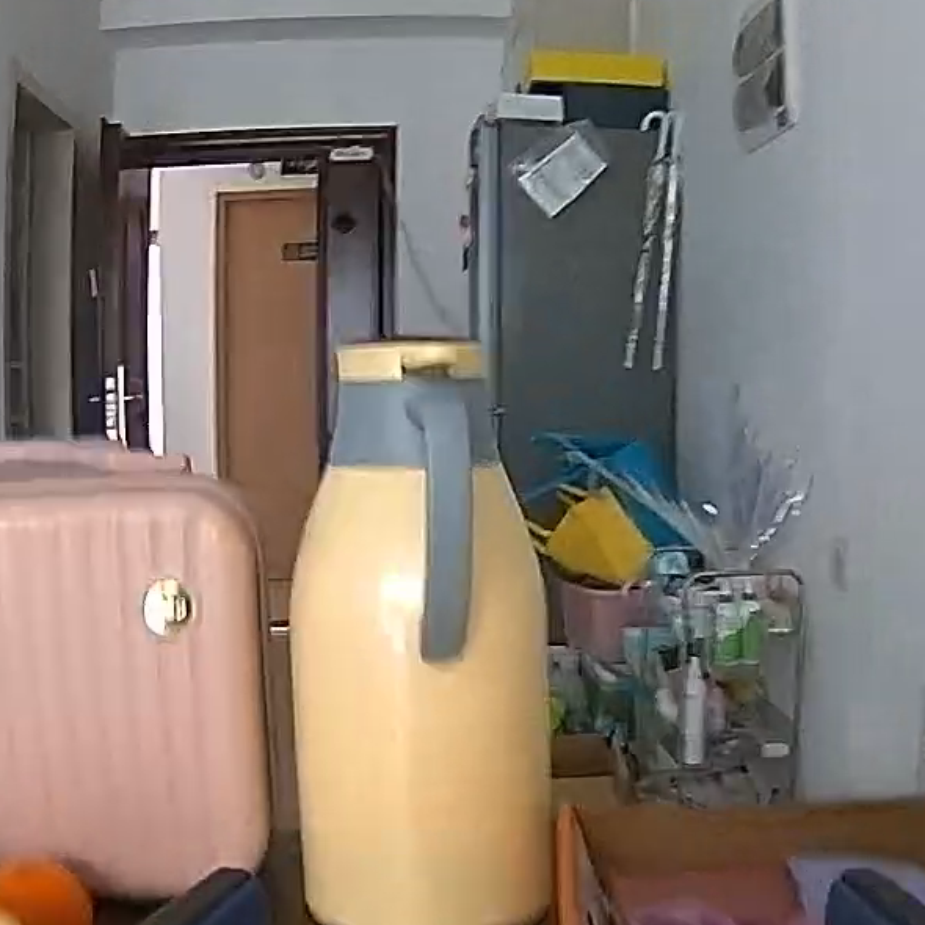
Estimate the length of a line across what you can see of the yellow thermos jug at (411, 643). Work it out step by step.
True size ≈ 13.2 cm
Edge pixels: (292, 648), (545, 639)
Size in pixels = √((545 - 292)² + (648 - 639)²) = 253 px
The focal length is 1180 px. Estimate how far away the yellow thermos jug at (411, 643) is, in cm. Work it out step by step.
Distance = focal length × true size / size in pixels = 1180 × 13.2 / 253 = 61.6 cm
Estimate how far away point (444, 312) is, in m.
4.750
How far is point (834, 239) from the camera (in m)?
2.094
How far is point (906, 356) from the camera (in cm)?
182.0
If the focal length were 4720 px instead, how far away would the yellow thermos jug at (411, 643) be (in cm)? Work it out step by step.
Distance = focal length × true size / size in pixels = 4720 × 13.2 / 253 = 246.3 cm
